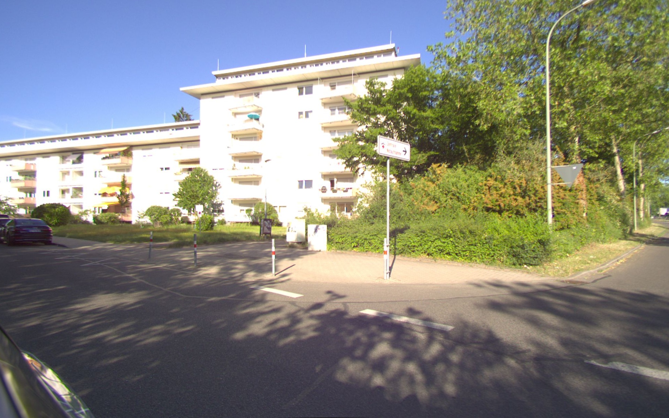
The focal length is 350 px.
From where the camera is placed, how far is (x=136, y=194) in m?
51.9

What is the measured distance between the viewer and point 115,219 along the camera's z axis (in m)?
50.9

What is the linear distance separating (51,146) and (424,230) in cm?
7066

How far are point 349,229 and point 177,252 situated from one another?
831 cm

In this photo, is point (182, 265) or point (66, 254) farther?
point (66, 254)

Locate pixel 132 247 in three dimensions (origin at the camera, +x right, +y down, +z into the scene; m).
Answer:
(-11.01, 2.16, 19.49)

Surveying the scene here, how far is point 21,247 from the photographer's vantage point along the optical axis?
59.7 feet

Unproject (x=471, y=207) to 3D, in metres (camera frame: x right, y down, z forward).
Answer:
(6.15, -0.01, 15.03)

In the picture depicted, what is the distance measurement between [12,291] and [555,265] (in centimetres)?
1397

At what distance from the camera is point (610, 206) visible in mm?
21254

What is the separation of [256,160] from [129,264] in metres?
32.1

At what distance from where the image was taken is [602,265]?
35.6ft

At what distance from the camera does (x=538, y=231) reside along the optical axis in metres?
10.3

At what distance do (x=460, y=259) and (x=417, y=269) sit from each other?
1.89 m

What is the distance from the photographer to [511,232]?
10981 mm

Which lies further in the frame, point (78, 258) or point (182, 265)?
point (78, 258)

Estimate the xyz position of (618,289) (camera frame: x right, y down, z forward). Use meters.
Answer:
(6.31, 1.74, 7.57)

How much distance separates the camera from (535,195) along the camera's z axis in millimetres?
14669

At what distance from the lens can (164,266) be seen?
11.9m

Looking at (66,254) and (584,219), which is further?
(66,254)

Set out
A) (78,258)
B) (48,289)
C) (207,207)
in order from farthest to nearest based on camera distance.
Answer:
(207,207)
(78,258)
(48,289)

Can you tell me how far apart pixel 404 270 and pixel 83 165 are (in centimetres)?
6473

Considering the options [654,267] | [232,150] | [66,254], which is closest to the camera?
[654,267]
